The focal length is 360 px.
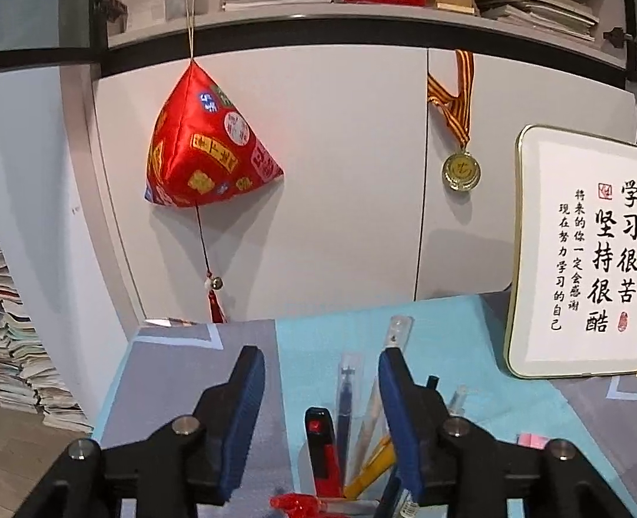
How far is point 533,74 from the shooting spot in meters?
0.478

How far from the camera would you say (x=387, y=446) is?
0.480ft

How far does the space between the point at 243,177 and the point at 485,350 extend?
1.171 ft

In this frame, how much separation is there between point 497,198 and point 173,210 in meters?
0.552

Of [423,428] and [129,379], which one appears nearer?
[423,428]

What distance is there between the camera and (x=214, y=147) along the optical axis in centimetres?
38.8

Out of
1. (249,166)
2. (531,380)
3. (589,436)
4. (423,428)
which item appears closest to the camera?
(423,428)

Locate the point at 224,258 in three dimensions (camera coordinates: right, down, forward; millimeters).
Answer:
(-157, -1, 592)

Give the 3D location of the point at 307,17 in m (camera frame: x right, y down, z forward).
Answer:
(-0.018, -0.354, 0.444)

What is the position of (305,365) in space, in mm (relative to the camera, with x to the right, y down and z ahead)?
(-12, 102, 334)

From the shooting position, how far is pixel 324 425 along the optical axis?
0.154m

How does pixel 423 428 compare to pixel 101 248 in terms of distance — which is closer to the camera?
pixel 423 428

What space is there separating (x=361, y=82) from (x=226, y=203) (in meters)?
0.275

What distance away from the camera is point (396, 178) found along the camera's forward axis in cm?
55.1

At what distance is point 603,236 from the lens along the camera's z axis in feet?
0.874

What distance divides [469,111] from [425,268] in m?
0.287

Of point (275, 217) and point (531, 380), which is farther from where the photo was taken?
point (275, 217)

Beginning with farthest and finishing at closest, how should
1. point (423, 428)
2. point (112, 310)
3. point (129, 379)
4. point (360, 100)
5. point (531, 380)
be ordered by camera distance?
point (112, 310) → point (360, 100) → point (129, 379) → point (531, 380) → point (423, 428)

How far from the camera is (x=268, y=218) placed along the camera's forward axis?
56.5cm

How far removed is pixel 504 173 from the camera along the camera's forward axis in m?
0.558

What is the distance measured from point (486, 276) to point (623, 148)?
426mm

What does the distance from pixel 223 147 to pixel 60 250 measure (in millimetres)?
346

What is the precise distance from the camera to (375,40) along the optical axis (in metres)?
0.463
